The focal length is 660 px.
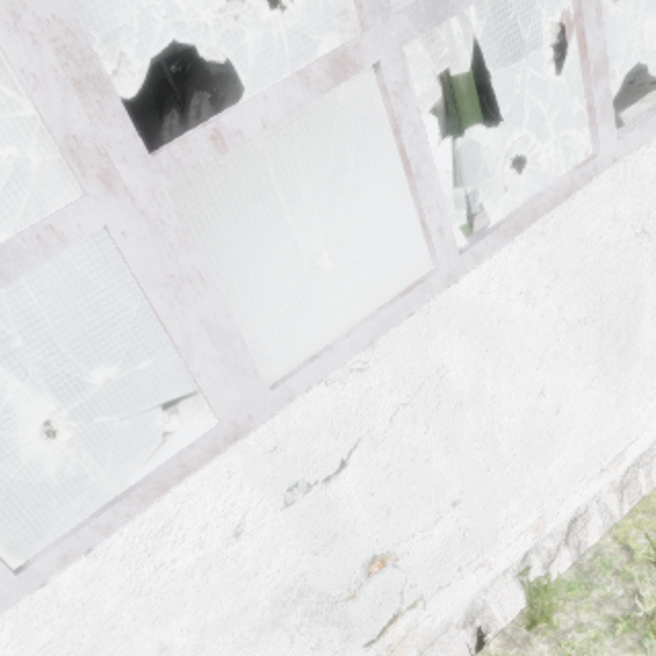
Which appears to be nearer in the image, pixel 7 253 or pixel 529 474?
pixel 7 253

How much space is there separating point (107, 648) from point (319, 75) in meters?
2.85

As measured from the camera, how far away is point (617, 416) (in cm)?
491

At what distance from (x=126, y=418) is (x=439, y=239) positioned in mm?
7233

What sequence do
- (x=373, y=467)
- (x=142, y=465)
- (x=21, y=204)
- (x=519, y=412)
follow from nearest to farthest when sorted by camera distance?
(x=373, y=467)
(x=519, y=412)
(x=142, y=465)
(x=21, y=204)

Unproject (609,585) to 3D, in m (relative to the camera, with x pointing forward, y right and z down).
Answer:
(4.77, 2.09, 1.93)

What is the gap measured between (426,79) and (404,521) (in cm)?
916

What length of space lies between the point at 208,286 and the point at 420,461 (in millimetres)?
1719

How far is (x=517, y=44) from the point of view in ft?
47.7

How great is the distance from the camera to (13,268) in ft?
8.32

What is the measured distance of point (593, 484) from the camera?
494 centimetres

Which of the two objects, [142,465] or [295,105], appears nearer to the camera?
[295,105]

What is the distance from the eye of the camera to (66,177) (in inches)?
773

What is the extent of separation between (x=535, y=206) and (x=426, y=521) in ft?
6.41

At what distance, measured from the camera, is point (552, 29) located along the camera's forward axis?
13.9 meters

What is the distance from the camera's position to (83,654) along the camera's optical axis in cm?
290

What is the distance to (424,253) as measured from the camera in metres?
3.78

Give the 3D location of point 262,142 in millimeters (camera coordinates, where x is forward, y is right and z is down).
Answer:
(10161, -998, -2560)

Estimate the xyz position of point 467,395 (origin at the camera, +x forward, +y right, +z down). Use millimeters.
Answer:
(4003, 827, 437)

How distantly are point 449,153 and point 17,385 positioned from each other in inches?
332

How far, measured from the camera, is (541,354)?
4293mm

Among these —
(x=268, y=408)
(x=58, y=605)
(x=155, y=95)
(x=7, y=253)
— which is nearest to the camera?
(x=7, y=253)

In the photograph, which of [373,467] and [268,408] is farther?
[373,467]
